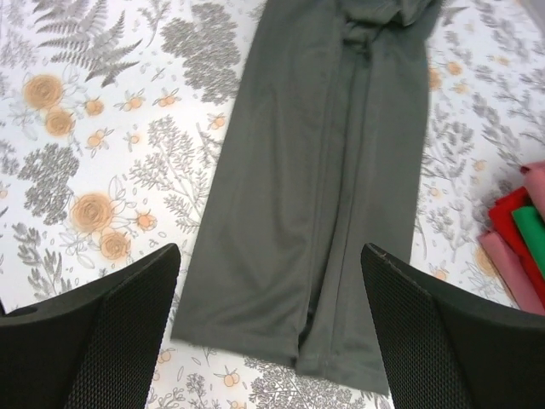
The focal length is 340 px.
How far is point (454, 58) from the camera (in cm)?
41.3
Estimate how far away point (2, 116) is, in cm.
34.9
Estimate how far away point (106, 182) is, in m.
0.346
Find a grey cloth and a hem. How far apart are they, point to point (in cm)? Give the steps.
Grey cloth: at (318, 169), depth: about 36.8 cm
Hem: at (278, 351), depth: about 33.2 cm
Offset across the image: about 19.0 cm
Depth offset = 36.8 - 33.2 = 3.6 cm
Straight-line distance = sqrt(offset across the image^2 + depth offset^2) = sqrt(19.0^2 + 3.6^2) = 19.3 cm
